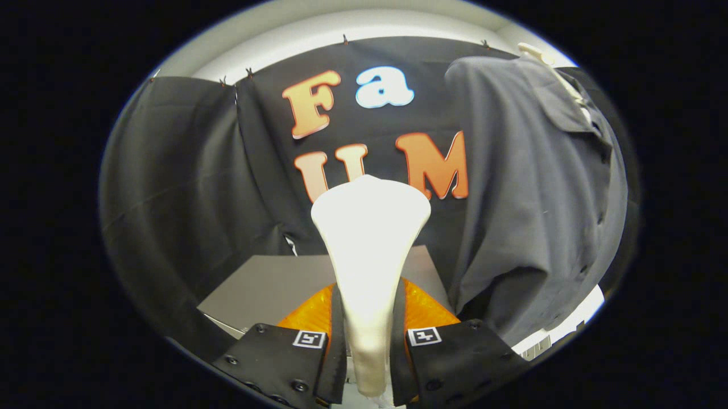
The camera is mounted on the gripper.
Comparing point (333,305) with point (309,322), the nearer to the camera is point (309,322).
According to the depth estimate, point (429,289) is 291 mm from the camera.
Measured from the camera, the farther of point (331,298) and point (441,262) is point (441,262).
